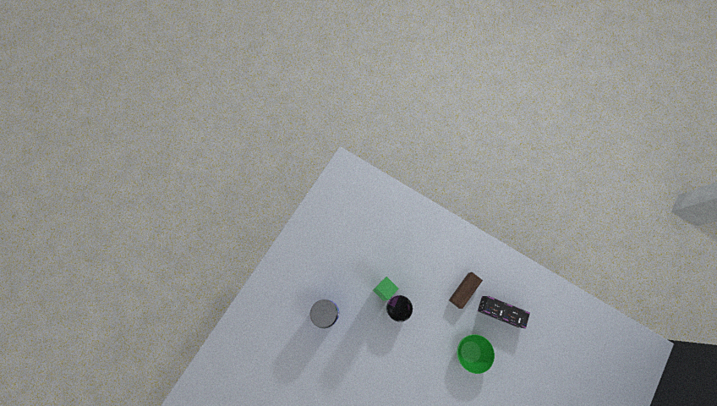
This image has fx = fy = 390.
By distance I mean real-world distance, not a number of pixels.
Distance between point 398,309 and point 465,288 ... 0.20 metres
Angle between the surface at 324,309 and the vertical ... 90 deg
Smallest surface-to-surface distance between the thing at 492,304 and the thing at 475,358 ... 0.06 metres
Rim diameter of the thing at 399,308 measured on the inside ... 0.07 metres
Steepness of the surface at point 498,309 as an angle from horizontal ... 0 deg
